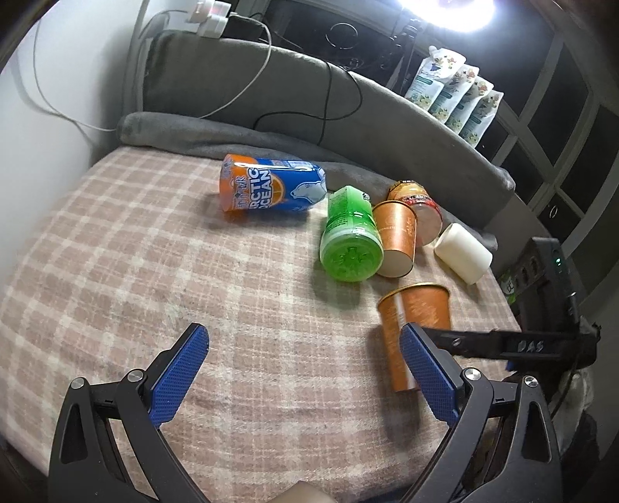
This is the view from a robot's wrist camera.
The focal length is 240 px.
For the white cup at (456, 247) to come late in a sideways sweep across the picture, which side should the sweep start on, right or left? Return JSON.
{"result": "left"}

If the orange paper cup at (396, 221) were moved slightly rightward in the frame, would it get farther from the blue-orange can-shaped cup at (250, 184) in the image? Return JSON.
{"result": "yes"}

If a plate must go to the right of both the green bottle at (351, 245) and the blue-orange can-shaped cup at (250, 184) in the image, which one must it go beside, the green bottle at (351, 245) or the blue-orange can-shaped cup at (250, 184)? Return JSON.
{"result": "the green bottle"}

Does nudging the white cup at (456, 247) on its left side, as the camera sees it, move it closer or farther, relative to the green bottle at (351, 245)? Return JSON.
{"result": "farther"}

